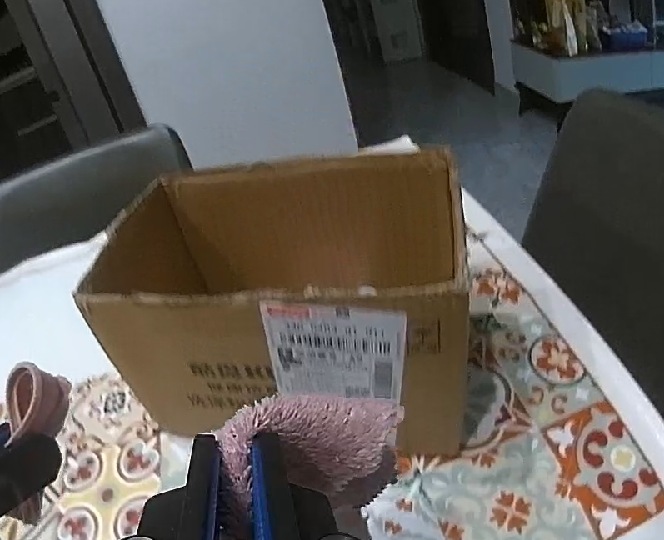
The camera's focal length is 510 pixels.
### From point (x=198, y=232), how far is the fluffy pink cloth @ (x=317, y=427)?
My estimate is 0.308 m.

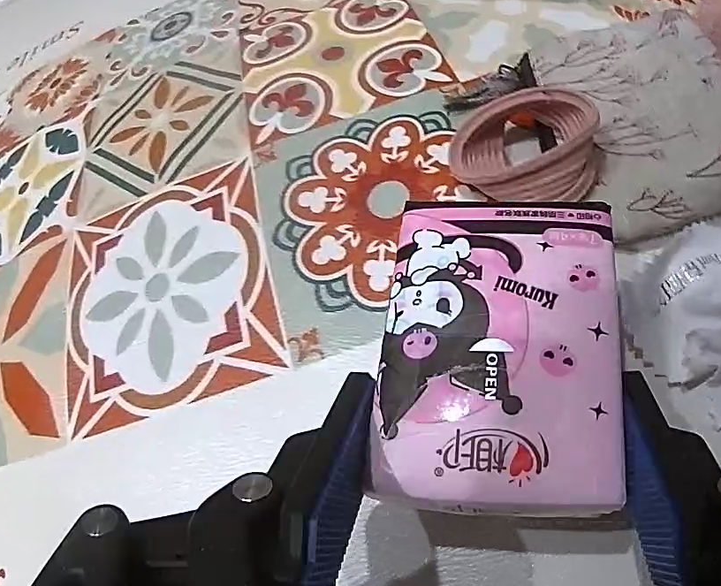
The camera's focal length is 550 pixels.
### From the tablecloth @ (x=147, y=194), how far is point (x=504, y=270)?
My estimate is 0.162 m.

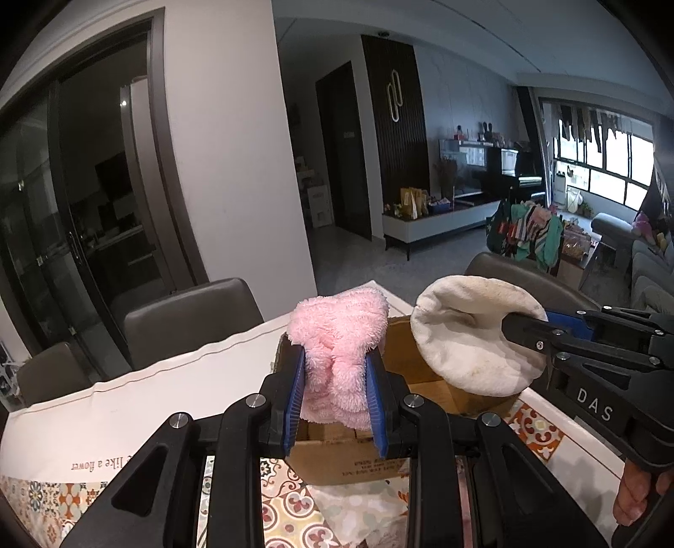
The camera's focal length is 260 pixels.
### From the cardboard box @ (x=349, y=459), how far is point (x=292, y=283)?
My estimate is 1.328 m.

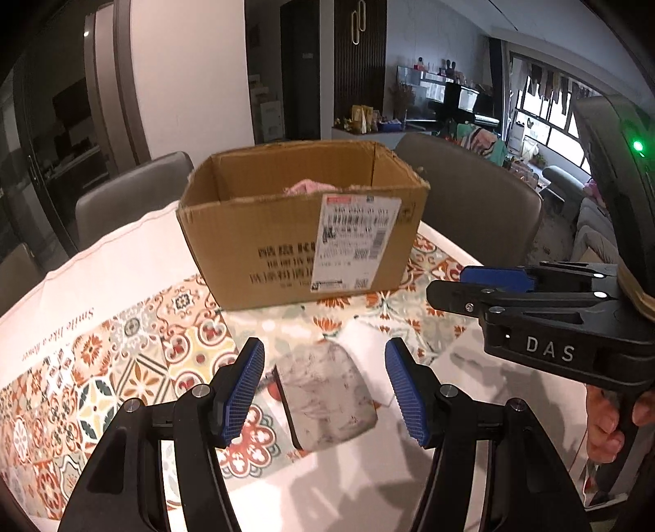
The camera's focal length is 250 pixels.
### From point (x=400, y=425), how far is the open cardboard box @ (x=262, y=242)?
My estimate is 0.214 m.

